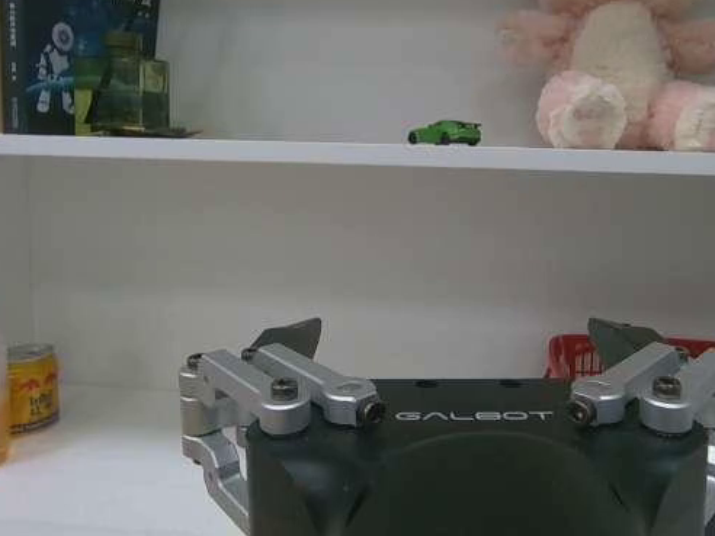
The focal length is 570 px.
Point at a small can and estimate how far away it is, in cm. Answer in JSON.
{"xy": [26, 387], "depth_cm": 64.8}
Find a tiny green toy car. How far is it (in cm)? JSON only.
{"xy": [446, 132], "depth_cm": 53.6}
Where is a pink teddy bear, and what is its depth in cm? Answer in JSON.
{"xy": [627, 38], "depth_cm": 57.0}
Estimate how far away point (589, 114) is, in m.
0.492
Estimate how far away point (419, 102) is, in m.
0.717
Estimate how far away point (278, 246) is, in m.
0.753
